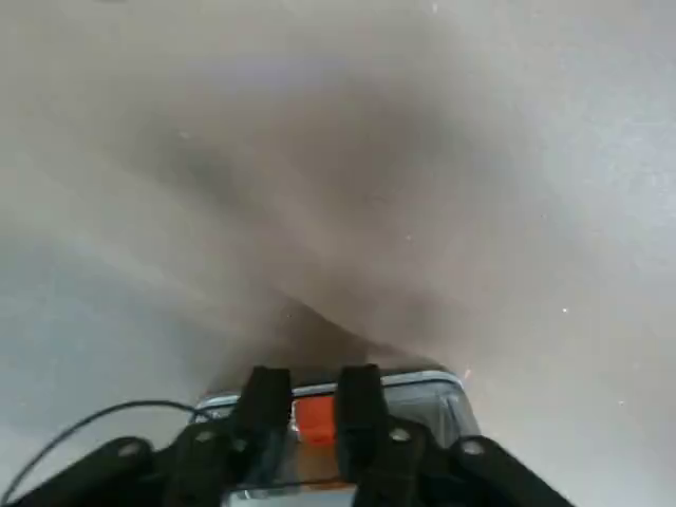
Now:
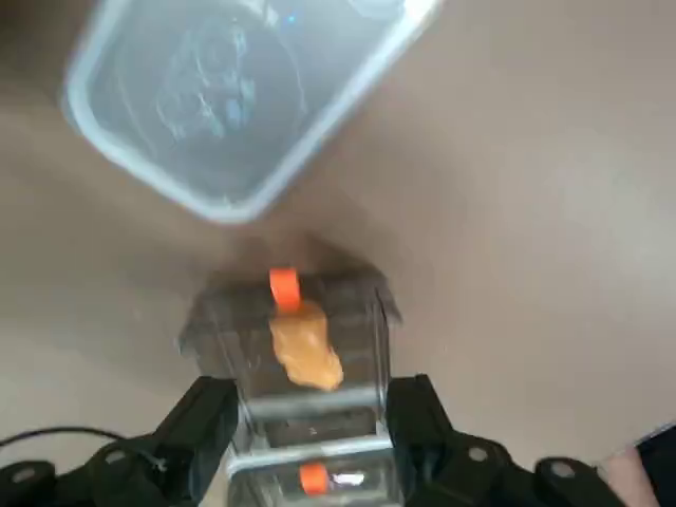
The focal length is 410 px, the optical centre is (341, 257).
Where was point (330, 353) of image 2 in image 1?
moved
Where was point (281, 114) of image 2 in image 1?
out of view
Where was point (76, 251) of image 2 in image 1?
out of view
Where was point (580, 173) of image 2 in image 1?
out of view
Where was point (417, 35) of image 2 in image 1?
out of view
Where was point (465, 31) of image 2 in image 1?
out of view
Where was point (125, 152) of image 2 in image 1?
out of view
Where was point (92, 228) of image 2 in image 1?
out of view
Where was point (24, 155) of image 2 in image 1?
out of view
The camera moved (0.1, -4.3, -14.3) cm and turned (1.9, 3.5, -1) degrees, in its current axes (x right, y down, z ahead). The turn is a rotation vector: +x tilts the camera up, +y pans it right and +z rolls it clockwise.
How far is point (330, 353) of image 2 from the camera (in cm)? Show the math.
Same point in image 1: it moved, so can't triangulate
Estimated depth ≈ 26.6 cm
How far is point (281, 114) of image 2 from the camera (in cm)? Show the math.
Same point in image 1: out of view, so can't triangulate
Estimated depth ≈ 21.4 cm
